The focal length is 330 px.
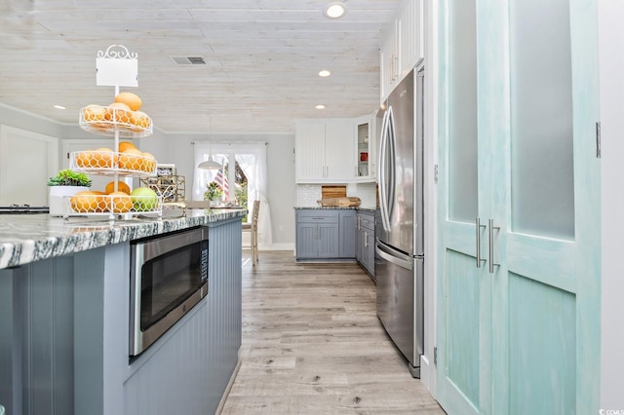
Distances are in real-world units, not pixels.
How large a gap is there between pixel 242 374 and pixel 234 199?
546 centimetres

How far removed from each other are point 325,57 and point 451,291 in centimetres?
275

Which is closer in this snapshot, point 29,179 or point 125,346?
point 125,346

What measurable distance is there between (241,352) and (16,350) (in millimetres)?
1803

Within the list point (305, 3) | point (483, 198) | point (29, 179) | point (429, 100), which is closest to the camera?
point (483, 198)

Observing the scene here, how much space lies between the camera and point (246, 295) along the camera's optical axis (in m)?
3.56

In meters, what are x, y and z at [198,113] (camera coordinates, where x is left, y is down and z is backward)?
(1.93, -1.60, -5.63)

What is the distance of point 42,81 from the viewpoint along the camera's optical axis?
4.08 meters

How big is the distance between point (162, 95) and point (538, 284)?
495cm

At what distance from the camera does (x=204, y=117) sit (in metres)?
5.90

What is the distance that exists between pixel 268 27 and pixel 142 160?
2.25 m

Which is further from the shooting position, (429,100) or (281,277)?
(281,277)

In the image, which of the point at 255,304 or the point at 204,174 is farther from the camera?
the point at 204,174

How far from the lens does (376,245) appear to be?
8.81 feet

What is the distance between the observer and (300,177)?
19.8ft

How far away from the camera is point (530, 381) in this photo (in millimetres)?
1036

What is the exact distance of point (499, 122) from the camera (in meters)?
1.19

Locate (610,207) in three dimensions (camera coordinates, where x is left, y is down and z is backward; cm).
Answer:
(-68, 0, -75)

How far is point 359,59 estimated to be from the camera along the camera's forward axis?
347cm

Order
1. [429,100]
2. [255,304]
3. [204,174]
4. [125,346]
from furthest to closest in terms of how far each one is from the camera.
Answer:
[204,174], [255,304], [429,100], [125,346]

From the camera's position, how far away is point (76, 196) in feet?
3.08

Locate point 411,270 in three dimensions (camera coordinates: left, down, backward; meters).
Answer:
(-0.58, 0.37, -1.92)

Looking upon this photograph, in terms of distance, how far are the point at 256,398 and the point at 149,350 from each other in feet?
3.44
